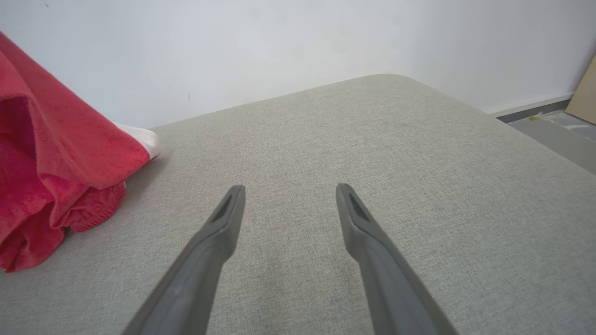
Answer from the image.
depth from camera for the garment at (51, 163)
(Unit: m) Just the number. 0.173
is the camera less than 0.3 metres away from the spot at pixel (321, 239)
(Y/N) Y
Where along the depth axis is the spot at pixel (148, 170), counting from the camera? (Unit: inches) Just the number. 11.2
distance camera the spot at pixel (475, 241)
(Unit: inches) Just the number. 6.4
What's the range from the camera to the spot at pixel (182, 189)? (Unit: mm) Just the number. 244
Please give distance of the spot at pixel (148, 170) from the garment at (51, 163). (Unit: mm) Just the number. 111
